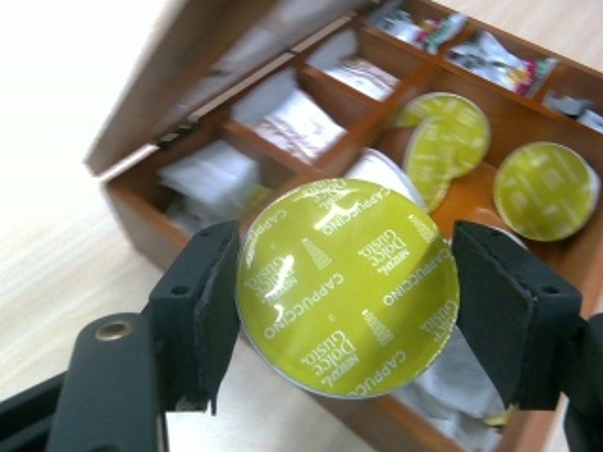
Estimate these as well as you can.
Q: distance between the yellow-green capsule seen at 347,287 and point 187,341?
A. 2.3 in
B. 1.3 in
B. 1.3 in
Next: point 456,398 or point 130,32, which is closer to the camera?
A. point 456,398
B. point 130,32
A. point 456,398
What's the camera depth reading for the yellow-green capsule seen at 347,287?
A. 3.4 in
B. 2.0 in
A. 3.4 in
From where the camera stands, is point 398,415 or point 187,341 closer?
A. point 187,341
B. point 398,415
A. point 187,341
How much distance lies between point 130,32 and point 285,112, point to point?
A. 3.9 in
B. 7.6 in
B. 7.6 in
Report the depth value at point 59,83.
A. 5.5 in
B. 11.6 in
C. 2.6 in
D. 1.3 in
B. 11.6 in
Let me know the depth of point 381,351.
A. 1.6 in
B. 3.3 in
B. 3.3 in
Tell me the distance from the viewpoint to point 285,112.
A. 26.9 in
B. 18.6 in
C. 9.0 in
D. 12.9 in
C. 9.0 in
